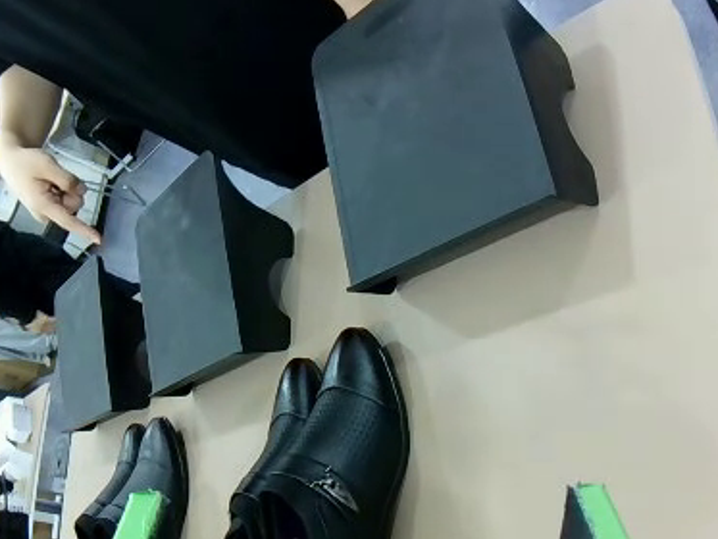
does the spot at pixel (630, 339) exceed 200 mm in distance from the camera
True or false?
true
is the spot at pixel (272, 308) nearer to camera compared to the spot at pixel (668, 509)
True or false?
false
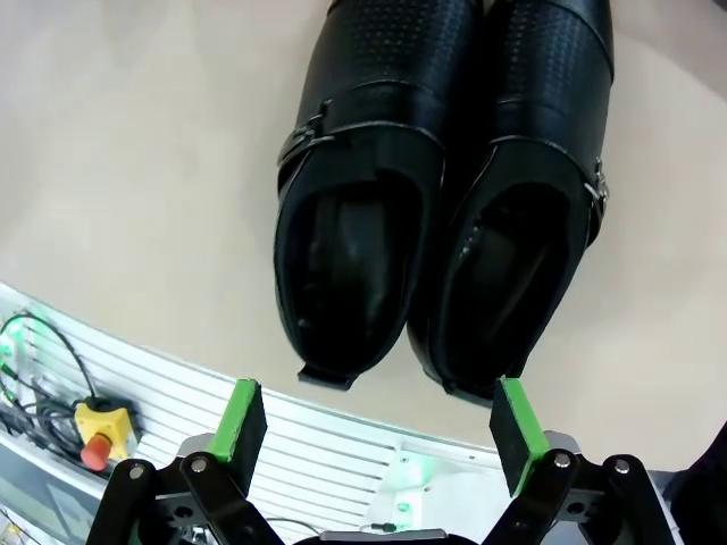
does the spot at pixel (349, 227) exceed 400 mm in distance from the camera
True or false?
false
is the spot at pixel (442, 60) nearer to camera compared to the spot at pixel (675, 374)
True or false?
true
